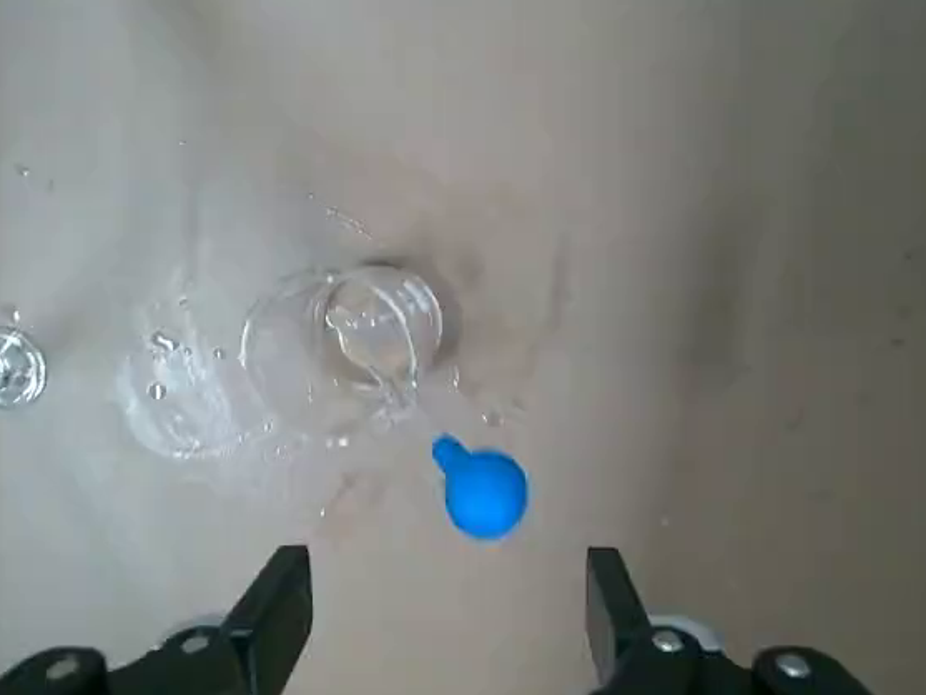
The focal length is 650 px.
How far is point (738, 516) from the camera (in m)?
0.454
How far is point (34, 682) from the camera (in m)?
0.093
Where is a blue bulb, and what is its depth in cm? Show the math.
Position in the image: (487, 487)
Opposite edges: (446, 493), (523, 473)
Apparent span = sqrt((523 - 446)^2 + (493 - 473)^2) = 80 px
Real span: about 3.2 cm
Distance from the camera = focal length * real span / apparent span = 650 * 3.2 / 80 = 26.0 cm
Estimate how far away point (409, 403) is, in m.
0.454
